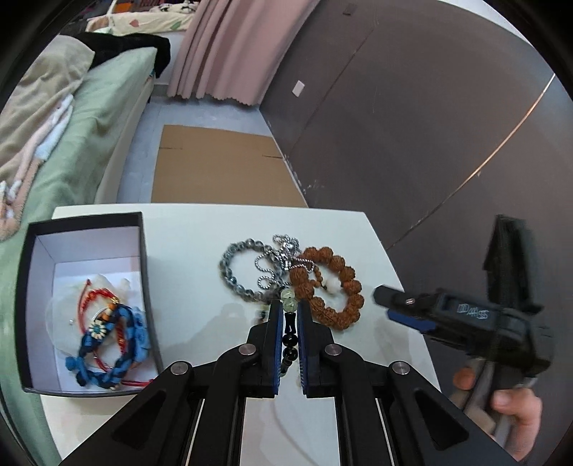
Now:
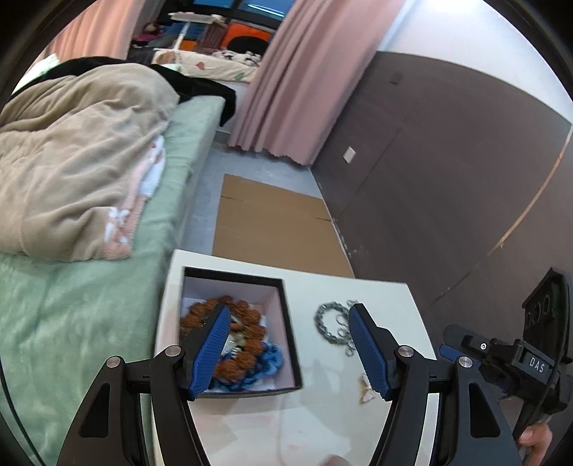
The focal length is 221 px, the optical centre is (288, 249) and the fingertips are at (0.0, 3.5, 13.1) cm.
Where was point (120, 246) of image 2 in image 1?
[6, 222]
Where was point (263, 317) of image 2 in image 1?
[136, 273]
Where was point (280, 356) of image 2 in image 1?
[146, 332]
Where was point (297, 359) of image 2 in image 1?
[156, 337]
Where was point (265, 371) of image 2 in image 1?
[133, 357]
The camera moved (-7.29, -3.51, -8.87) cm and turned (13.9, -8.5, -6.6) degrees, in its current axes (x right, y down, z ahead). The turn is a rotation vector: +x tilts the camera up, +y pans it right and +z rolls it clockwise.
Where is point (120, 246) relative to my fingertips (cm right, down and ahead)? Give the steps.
In image 1: (6, 222)
Lens distortion: too large to triangulate
Depth by eye ≈ 21.2 cm
Right of the camera ≈ -20.4 cm
Down from the camera ≈ -0.3 cm
Offset = (right, down, depth) - fingertips = (-20.4, -0.3, 21.2) - (0.0, 3.5, 13.1) = (-20.4, -3.8, 8.1) cm
Would closing now pinch that exact spot? no
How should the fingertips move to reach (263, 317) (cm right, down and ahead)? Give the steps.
In image 1: (136, 273)
Lens distortion: too large to triangulate
Depth by eye ≈ 24.9 cm
Right of the camera ≈ -2.9 cm
Down from the camera ≈ 8.0 cm
Offset = (right, down, depth) - fingertips = (-2.9, 8.0, 24.9) - (0.0, 3.5, 13.1) = (-2.9, 4.5, 11.8) cm
Would closing now pinch that exact spot? no
